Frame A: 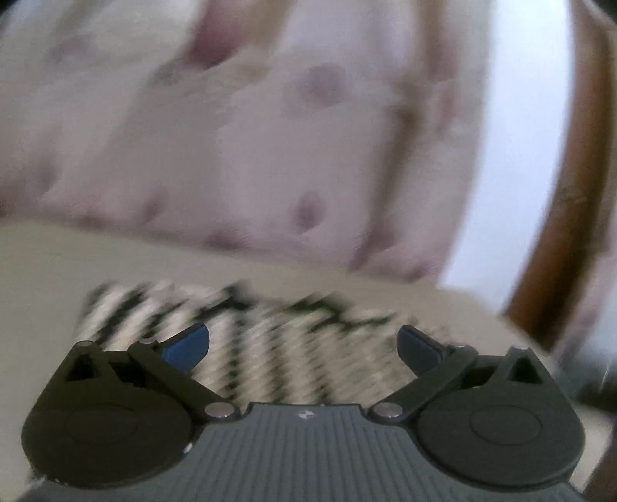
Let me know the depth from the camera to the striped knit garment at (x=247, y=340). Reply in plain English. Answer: Roughly 29.2 cm.
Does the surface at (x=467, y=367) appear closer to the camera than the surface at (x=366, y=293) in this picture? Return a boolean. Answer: true
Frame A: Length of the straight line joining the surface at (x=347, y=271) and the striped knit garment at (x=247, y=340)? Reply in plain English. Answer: roughly 32.5 cm
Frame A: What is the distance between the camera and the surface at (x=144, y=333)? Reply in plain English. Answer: Maybe 24.6 cm.
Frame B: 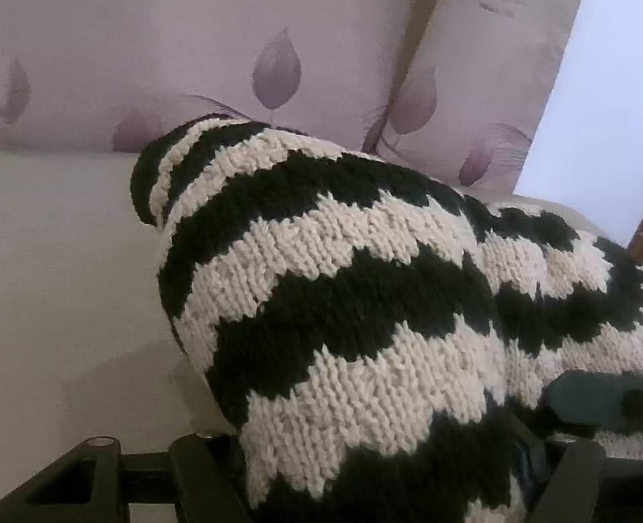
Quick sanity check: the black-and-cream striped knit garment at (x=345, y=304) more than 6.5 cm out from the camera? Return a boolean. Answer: true
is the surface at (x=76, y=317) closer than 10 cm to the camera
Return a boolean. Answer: false
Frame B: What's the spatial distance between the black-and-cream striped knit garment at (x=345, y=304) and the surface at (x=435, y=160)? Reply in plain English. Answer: Roughly 56.3 cm.
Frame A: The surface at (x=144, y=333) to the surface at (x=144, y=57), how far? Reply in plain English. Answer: roughly 43.1 cm
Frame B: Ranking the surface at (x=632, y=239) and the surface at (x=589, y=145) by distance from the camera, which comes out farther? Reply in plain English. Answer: The surface at (x=632, y=239), by depth.
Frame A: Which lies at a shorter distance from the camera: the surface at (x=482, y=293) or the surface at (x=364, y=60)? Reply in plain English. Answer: It looks like the surface at (x=364, y=60) is nearer.
